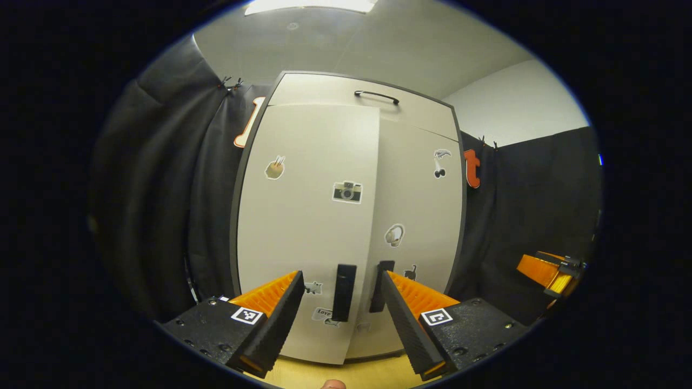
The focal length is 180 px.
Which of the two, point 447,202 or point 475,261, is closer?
point 447,202

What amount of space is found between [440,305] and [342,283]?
205 mm

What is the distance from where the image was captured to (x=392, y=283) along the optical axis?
0.117 meters

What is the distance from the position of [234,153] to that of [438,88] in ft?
6.142

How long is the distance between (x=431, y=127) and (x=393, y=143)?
159 mm

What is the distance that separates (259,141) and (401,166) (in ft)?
0.955

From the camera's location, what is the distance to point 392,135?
0.342 m

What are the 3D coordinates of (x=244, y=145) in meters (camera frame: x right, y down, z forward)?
(-0.414, -0.244, 0.593)

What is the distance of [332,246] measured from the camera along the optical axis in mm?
270

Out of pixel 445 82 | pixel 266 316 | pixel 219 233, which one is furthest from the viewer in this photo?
pixel 445 82

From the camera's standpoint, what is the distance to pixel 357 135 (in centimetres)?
29.1

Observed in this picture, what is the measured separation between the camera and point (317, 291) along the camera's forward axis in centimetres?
26.2

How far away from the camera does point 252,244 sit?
27.2 centimetres

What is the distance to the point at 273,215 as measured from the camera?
277 mm

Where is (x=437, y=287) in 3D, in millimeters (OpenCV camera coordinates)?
(226, 251, 323)

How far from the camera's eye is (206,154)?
556mm

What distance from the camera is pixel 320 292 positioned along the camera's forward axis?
262mm

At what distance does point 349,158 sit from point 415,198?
0.164 meters

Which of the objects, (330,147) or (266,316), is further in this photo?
(330,147)

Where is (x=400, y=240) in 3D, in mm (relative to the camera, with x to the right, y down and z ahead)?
(111, 97, 321)

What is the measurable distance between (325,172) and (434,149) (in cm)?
26.4

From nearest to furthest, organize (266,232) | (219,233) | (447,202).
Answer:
1. (266,232)
2. (447,202)
3. (219,233)

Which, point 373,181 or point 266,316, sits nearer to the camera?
point 266,316
